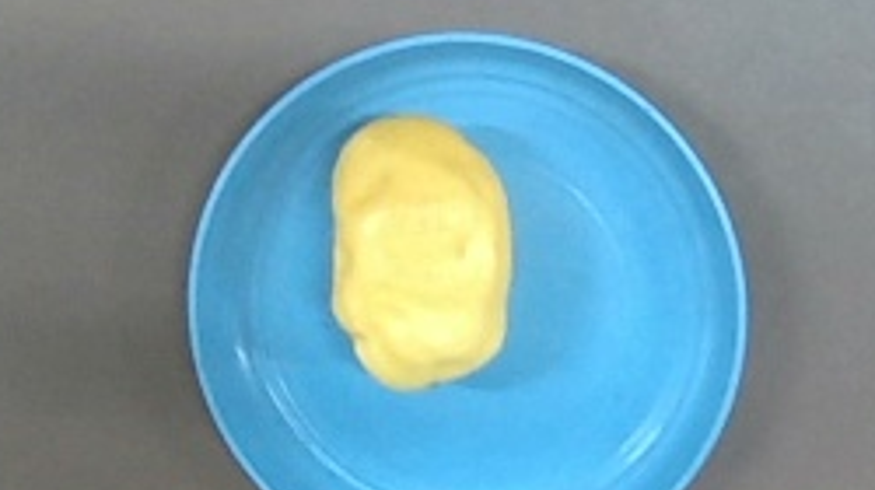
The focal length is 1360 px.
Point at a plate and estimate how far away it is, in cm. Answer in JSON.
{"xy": [502, 477], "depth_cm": 50.5}
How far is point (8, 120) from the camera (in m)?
0.494
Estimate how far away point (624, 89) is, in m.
0.450
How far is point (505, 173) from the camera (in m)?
0.479
